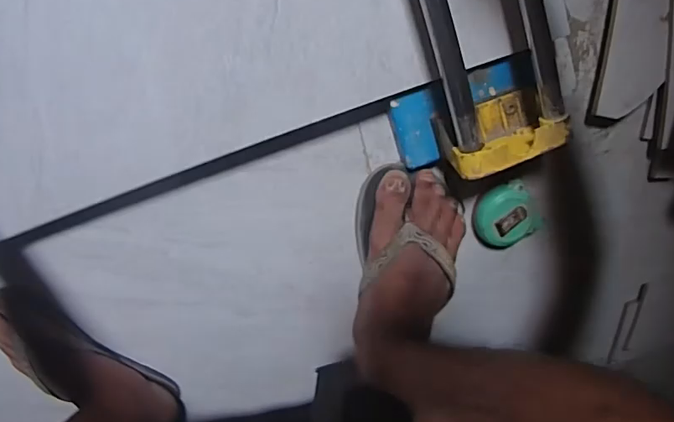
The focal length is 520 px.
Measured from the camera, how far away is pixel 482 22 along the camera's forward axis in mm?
410

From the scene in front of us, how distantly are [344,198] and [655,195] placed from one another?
1.330 feet

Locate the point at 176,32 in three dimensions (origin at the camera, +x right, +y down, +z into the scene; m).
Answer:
(-0.128, -0.138, 0.375)

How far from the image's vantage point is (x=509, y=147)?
0.393m

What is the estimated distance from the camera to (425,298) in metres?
0.499

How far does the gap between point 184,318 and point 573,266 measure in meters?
0.459

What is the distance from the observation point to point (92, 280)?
502 millimetres

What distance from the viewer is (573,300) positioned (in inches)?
24.00

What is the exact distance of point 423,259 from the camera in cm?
47.9

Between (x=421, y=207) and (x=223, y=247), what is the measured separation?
0.645ft

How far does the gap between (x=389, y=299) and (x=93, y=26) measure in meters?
0.352

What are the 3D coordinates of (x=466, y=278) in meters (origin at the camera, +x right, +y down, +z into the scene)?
(0.144, 0.077, 0.561)

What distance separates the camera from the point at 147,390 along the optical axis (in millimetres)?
515

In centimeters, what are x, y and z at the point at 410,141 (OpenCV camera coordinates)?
(6.6, -6.1, 45.6)

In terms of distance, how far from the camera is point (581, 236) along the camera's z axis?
568 mm

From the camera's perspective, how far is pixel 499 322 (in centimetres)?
57.6

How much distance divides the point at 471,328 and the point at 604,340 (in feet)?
0.800
